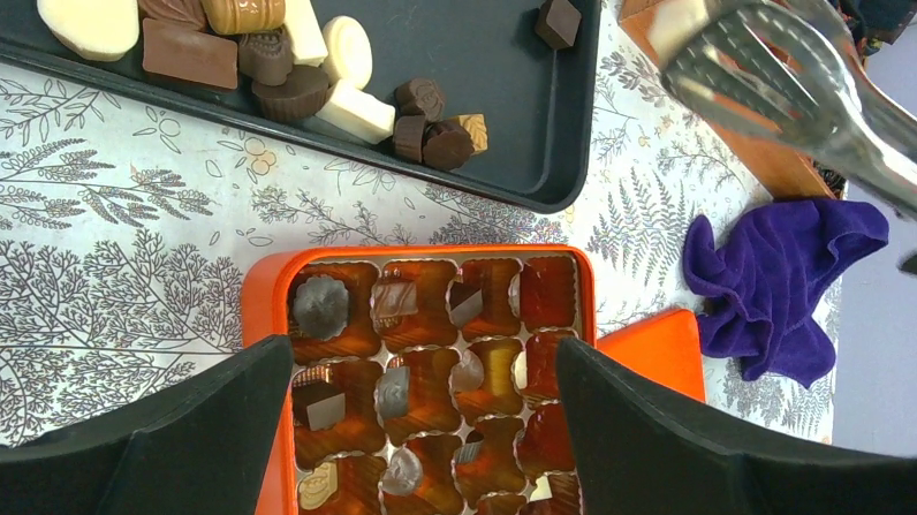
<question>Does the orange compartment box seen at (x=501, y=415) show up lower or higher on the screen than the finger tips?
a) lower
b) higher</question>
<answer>a</answer>
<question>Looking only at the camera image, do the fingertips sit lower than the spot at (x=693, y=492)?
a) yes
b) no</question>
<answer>b</answer>
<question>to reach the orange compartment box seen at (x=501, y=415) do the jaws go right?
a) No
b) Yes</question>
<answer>b</answer>
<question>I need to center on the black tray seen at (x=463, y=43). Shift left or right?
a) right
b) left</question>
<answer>a</answer>
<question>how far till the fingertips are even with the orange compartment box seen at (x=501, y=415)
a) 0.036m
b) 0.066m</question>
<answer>a</answer>
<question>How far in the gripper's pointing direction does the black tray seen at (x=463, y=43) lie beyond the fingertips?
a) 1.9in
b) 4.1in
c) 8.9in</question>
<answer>c</answer>
